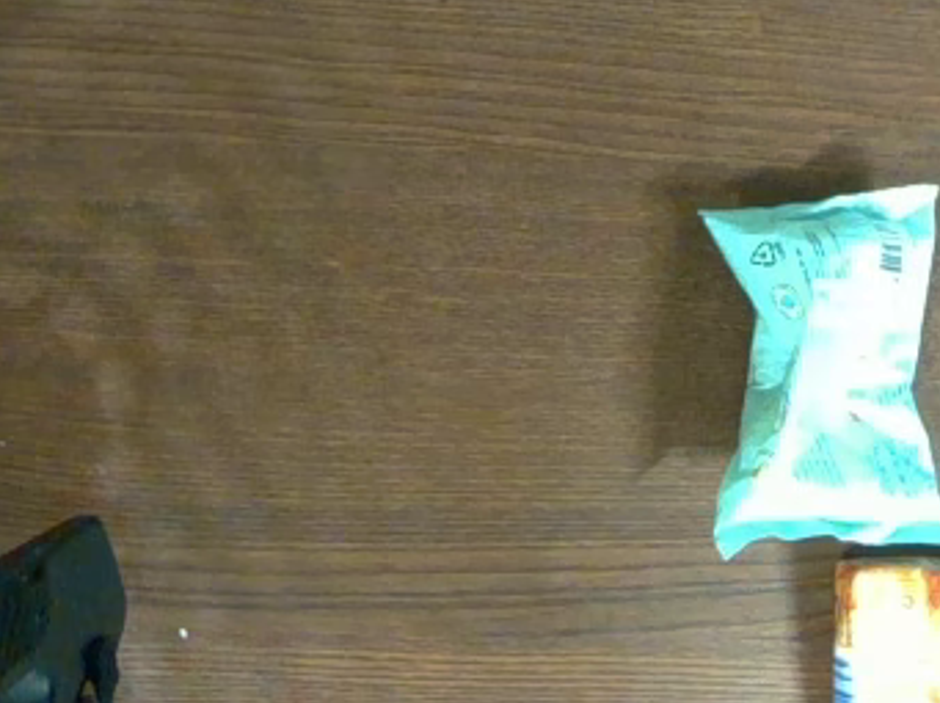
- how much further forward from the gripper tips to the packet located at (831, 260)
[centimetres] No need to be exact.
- 19cm
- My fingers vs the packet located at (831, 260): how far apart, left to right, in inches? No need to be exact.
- 3in to the right
